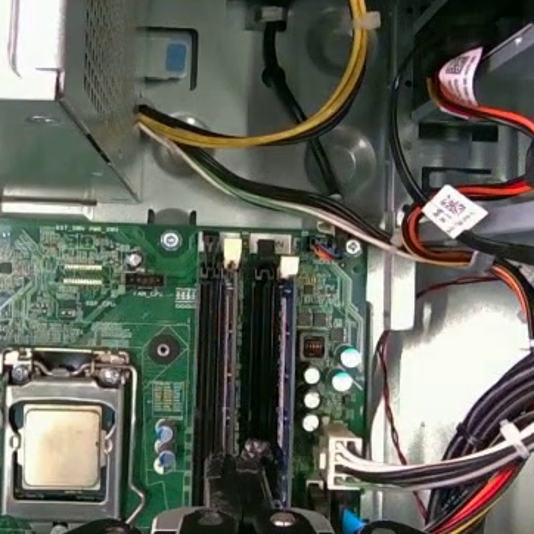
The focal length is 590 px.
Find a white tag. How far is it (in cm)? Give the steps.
Pixel: (452, 211)
Edge pixels: (435, 196), (471, 226)
Size in pixels = sqrt((471 - 435)^2 + (226 - 196)^2) = 47 px
True size: about 1.3 cm
Distance from the camera = focal length * true size / size in pixels = 590 * 1.3 / 47 = 16.3 cm
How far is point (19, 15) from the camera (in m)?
0.092
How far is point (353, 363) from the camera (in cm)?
22.5
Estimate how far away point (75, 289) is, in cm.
23.2
